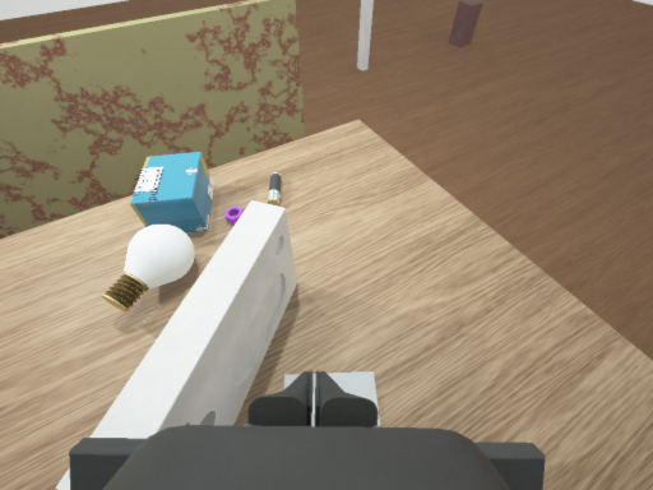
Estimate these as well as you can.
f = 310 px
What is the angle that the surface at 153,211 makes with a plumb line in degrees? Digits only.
0
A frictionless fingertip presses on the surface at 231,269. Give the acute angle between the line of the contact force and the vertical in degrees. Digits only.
0
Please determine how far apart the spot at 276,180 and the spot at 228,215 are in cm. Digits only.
8
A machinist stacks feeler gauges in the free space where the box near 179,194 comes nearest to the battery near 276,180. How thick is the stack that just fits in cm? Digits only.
7
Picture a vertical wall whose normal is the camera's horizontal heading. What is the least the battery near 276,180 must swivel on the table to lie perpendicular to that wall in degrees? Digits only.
1
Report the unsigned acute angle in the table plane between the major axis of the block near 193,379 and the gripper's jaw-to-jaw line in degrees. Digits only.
72
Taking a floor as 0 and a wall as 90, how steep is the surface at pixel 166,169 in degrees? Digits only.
0
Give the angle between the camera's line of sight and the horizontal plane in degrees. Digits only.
52
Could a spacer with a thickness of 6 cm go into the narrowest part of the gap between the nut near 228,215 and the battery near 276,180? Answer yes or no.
No.
